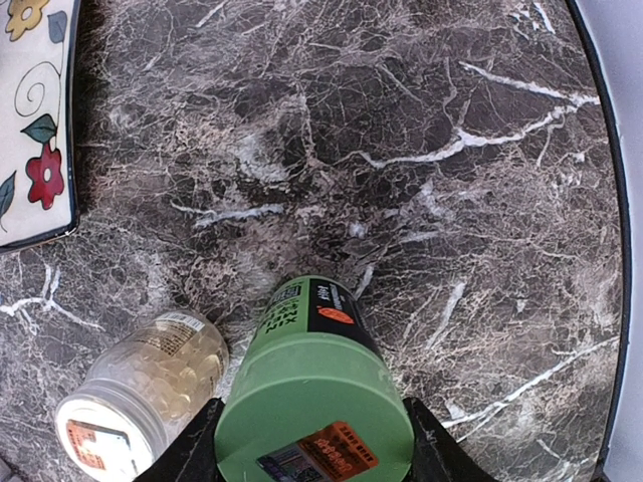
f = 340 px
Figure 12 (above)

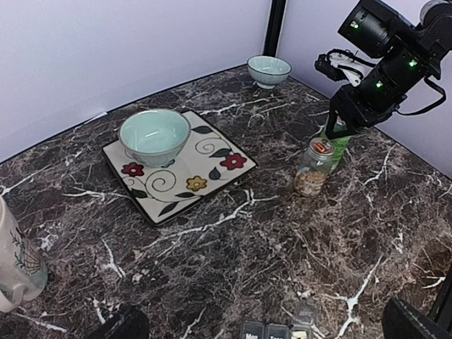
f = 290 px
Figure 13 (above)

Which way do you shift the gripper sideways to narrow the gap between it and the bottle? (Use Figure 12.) Left.
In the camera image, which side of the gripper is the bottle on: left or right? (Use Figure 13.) Right.
